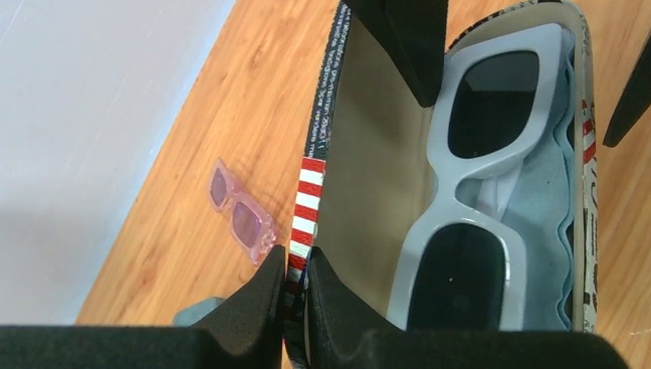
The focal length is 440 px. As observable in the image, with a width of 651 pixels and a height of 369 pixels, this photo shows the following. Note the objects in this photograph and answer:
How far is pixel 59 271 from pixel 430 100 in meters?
0.657

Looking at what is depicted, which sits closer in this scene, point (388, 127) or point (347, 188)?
point (347, 188)

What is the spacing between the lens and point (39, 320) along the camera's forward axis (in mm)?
630

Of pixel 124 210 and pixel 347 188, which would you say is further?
pixel 124 210

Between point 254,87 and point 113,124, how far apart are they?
0.822ft

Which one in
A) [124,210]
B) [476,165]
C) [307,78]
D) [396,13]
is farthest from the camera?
[124,210]

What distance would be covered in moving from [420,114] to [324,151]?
64 millimetres

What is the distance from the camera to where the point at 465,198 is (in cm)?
16.2

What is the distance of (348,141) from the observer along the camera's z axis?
15.0cm

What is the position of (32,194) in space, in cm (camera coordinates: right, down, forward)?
(-41.5, 1.4, 58.4)

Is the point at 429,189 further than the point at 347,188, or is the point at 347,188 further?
the point at 429,189

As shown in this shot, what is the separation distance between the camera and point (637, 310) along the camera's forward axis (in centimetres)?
20.2

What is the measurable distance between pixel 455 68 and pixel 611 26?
14.1 cm

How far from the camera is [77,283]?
0.651m

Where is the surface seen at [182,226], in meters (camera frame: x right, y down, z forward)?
(-0.175, 0.051, 0.518)

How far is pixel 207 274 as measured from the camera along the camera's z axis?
1.452ft

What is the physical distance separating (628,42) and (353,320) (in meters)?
0.256

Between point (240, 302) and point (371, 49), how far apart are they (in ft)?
0.368

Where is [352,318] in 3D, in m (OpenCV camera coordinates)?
(0.005, 0.026, 0.084)

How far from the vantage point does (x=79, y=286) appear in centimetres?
65.2

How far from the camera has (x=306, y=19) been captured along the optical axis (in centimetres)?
50.4

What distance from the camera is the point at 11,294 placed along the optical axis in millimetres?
598

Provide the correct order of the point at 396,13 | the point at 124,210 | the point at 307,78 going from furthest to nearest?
the point at 124,210
the point at 307,78
the point at 396,13
